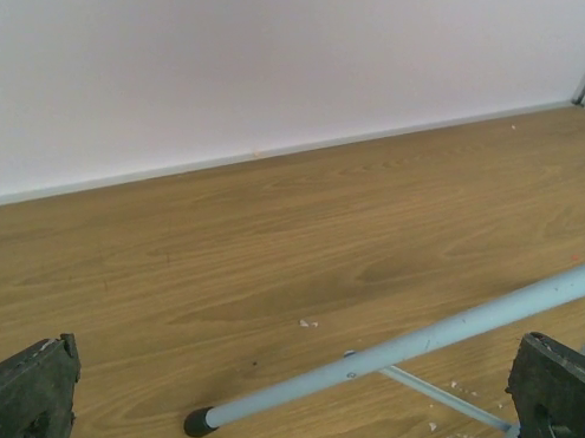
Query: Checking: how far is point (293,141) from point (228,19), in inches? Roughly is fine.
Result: It's about 8 inches.
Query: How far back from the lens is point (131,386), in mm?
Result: 385 millimetres or so.
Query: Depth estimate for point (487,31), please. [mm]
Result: Estimated at 659 millimetres.
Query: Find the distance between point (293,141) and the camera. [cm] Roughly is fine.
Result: 66 centimetres from the camera.
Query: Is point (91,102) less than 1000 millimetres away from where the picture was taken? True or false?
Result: true
